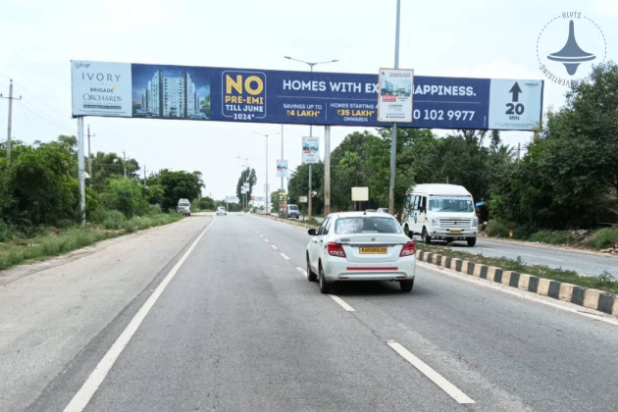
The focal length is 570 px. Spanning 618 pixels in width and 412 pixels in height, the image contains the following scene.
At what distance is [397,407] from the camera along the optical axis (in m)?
4.56

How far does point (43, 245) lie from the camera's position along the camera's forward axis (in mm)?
19609

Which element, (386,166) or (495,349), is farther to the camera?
(386,166)

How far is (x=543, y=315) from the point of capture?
8641mm

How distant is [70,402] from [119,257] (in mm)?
14779

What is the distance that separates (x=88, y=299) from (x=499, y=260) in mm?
10073

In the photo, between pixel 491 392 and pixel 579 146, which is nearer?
pixel 491 392

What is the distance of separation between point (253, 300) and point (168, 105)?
22.7 m

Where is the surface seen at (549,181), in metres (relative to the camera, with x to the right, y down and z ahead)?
(12.12, -1.21, 28.86)

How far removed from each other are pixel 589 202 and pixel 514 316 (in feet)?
76.4

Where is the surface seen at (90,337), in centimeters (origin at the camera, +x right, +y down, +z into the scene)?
(-266, 161, 700)

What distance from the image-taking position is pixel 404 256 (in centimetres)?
1039

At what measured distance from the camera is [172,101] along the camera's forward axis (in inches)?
1200

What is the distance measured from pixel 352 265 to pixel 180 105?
2264cm

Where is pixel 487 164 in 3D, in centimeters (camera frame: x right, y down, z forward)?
(1173, -275, 3778)

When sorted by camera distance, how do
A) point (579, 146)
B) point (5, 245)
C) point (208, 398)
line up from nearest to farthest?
point (208, 398) → point (5, 245) → point (579, 146)

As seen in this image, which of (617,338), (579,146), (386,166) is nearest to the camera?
(617,338)

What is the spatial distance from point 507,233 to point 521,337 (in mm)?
29275

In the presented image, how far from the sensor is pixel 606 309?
9.06m

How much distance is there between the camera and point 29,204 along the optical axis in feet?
92.5

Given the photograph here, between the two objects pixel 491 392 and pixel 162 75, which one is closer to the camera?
pixel 491 392

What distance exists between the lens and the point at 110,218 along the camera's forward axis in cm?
3978

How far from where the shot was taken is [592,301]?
9.43 metres
